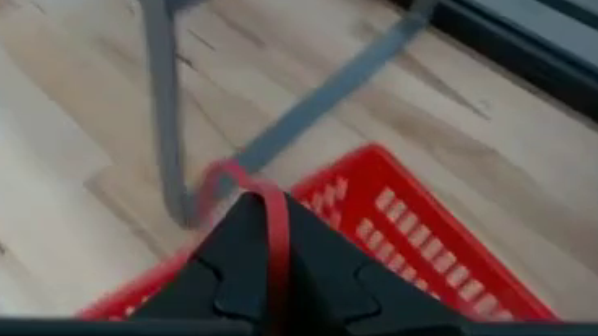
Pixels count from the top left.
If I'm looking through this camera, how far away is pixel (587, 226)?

Estimated at 31 centimeters.

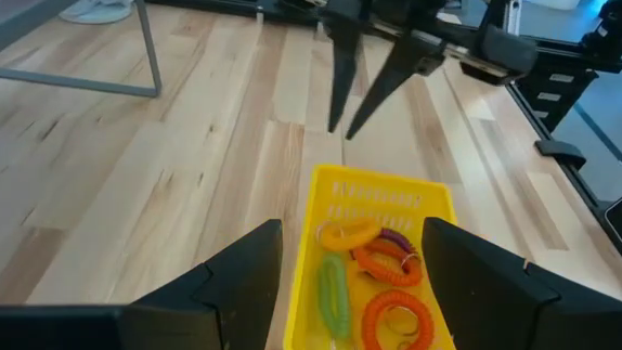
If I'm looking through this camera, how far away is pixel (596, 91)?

Estimated at 260 centimeters.

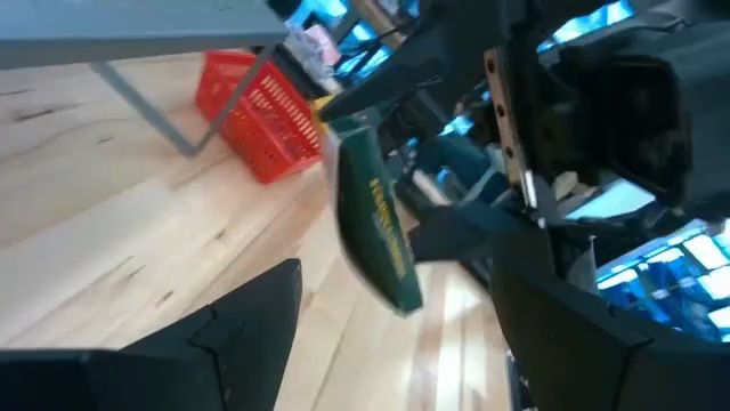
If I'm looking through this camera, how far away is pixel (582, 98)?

Estimated at 14 centimeters.

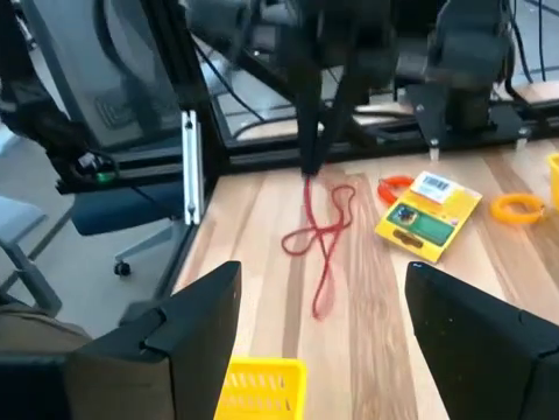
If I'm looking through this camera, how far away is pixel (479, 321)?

Estimated at 7 centimeters.

